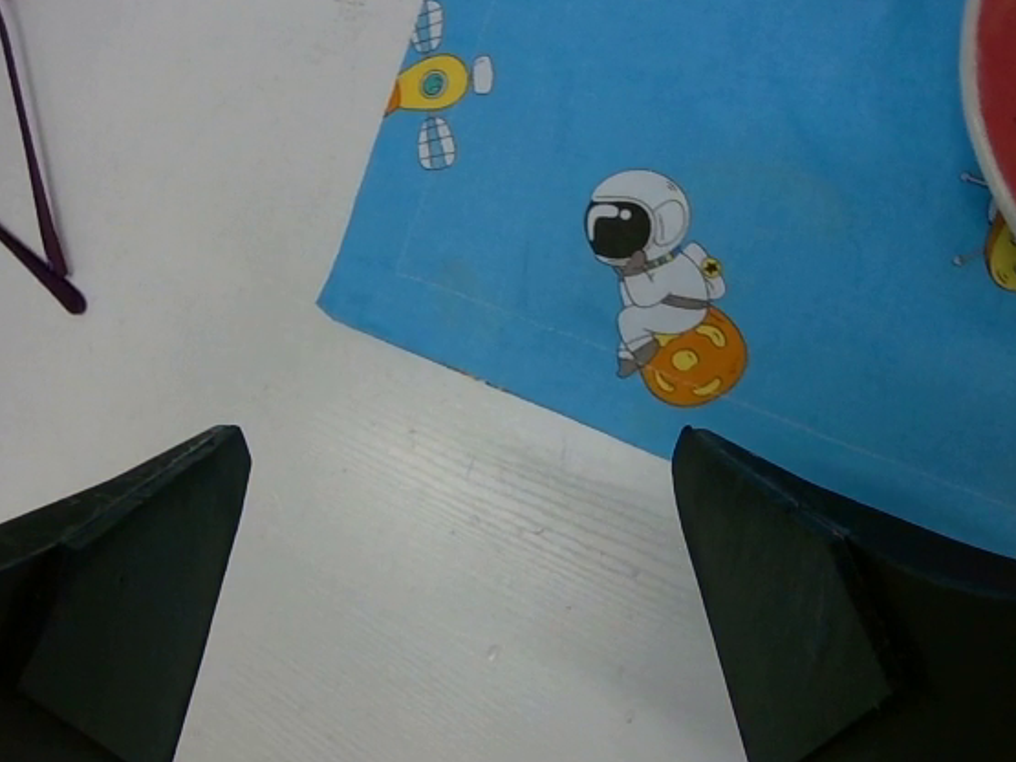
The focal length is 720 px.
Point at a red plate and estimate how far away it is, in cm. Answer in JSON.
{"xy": [1015, 68], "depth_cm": 19.4}
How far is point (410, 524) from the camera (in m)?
0.285
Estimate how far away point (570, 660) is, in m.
0.260
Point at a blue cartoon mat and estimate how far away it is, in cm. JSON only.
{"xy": [755, 123], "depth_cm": 23.7}
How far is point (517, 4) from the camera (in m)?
0.269
